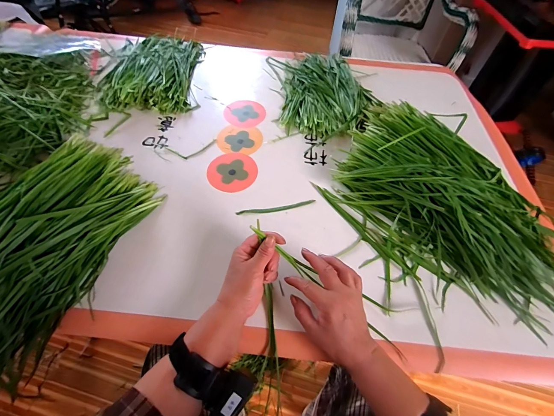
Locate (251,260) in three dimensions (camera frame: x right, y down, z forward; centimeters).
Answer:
(-3.3, 6.8, 37.1)

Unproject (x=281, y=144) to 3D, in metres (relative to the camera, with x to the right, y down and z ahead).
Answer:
(0.010, -0.134, 0.596)

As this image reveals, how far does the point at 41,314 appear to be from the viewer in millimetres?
369

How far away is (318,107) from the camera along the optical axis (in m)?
0.650

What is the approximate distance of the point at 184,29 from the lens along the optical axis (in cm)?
204.0

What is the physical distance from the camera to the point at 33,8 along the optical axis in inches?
46.03

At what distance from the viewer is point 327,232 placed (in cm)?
48.4

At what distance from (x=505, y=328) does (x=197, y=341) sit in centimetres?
42.4

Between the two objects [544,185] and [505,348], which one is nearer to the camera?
[505,348]

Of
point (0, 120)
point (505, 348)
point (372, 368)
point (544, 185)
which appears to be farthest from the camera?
point (544, 185)

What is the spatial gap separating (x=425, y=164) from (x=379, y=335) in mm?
283

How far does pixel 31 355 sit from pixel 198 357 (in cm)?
23.1

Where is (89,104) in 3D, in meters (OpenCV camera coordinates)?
(-0.424, -0.236, 0.641)

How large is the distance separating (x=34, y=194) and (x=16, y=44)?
53.5 cm

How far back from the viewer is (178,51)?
73.7cm

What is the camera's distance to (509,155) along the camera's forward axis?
0.615m

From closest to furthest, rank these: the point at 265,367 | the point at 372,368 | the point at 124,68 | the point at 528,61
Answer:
the point at 372,368, the point at 124,68, the point at 265,367, the point at 528,61

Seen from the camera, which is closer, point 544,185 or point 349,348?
point 349,348

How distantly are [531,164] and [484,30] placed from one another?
0.873 m

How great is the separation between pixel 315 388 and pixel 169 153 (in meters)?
0.894

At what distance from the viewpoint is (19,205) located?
0.398 m

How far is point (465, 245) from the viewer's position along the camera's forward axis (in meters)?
0.437

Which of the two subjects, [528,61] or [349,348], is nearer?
[349,348]
